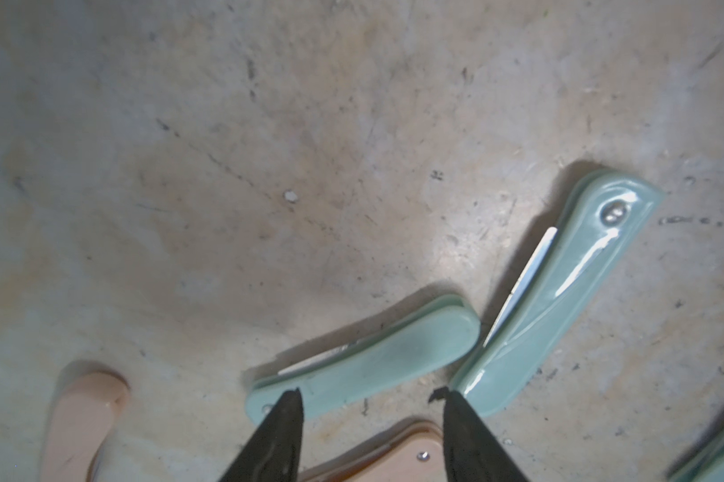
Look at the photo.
Which way is the pink knife at (392, 456) from the gripper, left or right?
A: right
B: left
A
How far ahead of your fingertips is the teal knife at (370, 364), counting only the way the gripper faces? (Unit: inches)
0.7 inches
To aim straight at the pink knife at (392, 456), how far up or down in the end effector's frame should the gripper travel?
A: 2.2 inches down
B: 2.2 inches up
A
How far ahead of the fingertips is the pink knife at (392, 456), measured along the gripper's pointing direction? (Unit: inches)
0.5 inches
How far do I need to slide sideways to line up with the teal knife at (370, 364)? (Unit: inches)
0.1 inches to the right
